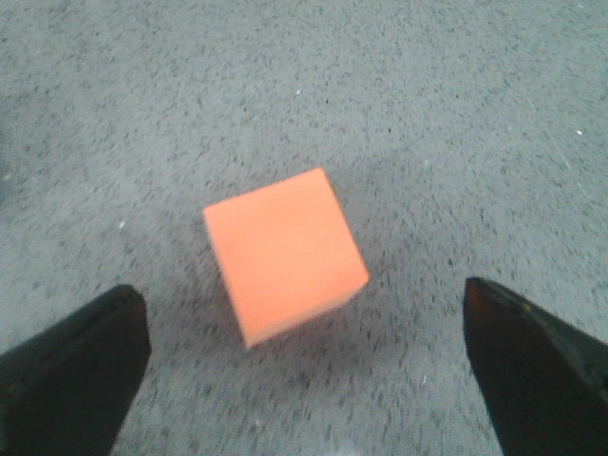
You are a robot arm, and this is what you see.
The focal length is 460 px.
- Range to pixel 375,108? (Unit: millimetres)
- Approx. 313mm
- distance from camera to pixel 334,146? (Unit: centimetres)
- Approx. 29.9cm
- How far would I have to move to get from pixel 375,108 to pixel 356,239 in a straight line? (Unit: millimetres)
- Approx. 94mm
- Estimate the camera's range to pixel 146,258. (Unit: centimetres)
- Approx. 26.0cm
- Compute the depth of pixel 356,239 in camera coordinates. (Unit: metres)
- Approx. 0.278m
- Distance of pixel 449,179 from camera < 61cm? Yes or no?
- Yes
